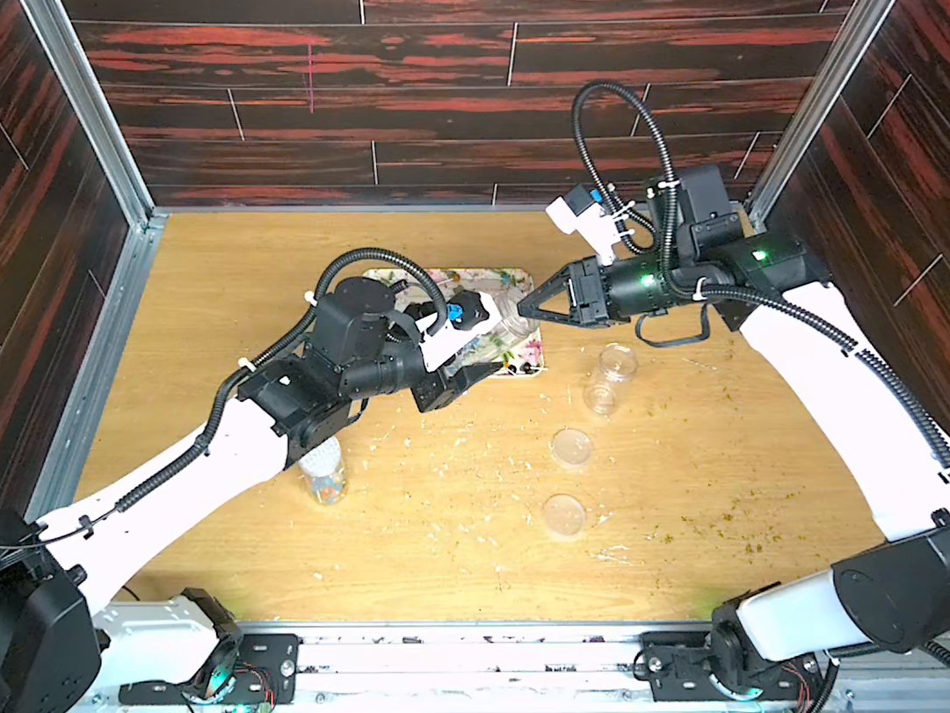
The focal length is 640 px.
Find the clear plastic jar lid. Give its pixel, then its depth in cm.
(573, 449), 92.4 cm
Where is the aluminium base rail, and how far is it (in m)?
(393, 682), 0.750 m
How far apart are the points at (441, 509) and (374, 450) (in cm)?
12.6
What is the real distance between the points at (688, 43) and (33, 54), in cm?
97.9
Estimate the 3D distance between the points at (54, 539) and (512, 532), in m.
0.586
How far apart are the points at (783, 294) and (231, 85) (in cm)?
84.5
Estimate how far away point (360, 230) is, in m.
1.208
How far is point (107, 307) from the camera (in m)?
1.137
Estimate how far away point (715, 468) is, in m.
0.910
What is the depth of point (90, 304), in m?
1.091
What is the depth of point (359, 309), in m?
0.567
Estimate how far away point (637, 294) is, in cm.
61.2
